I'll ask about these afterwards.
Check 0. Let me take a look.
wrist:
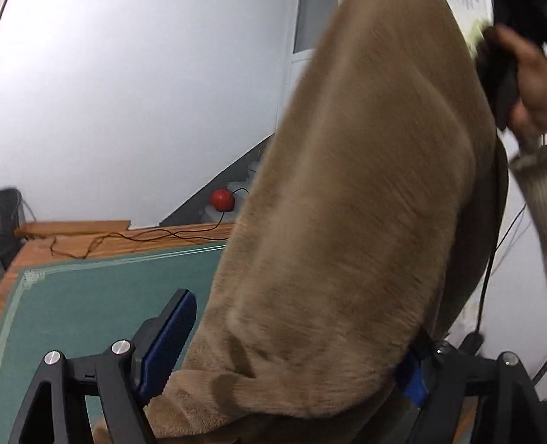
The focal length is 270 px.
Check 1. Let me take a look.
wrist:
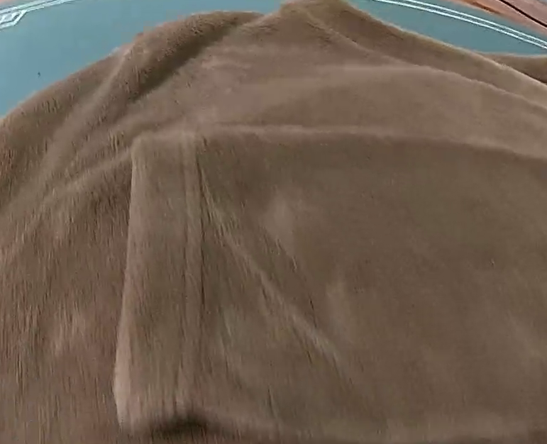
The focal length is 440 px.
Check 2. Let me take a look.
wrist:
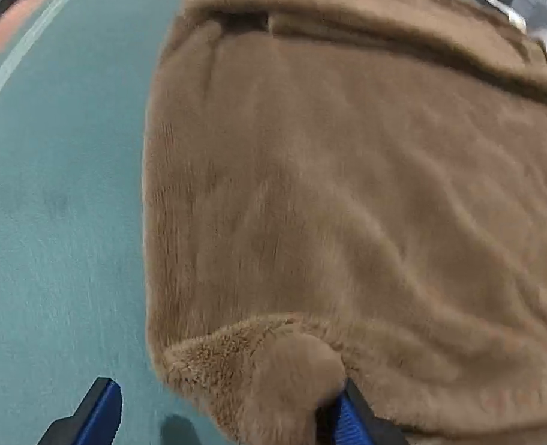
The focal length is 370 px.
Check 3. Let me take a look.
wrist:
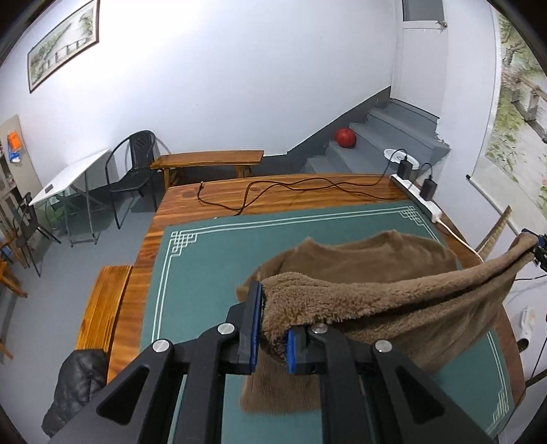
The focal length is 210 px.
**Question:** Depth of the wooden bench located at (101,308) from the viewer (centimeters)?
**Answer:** Around 62 cm.

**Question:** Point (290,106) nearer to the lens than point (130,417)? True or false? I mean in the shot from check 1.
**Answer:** False.

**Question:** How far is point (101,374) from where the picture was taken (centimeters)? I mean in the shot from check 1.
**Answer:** Around 12 cm.

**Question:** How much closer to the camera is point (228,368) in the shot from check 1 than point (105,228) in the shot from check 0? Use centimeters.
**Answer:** 139 cm.

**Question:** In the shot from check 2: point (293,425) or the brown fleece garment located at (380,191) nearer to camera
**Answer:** Point (293,425).

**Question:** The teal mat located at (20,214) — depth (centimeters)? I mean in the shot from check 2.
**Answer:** Around 16 cm.

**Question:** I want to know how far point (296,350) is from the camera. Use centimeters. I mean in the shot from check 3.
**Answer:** Around 7 cm.

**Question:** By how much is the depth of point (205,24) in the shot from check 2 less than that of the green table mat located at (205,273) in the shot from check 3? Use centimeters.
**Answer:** 16 cm.

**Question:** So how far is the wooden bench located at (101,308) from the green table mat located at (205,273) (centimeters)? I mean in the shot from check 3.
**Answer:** Around 66 cm.

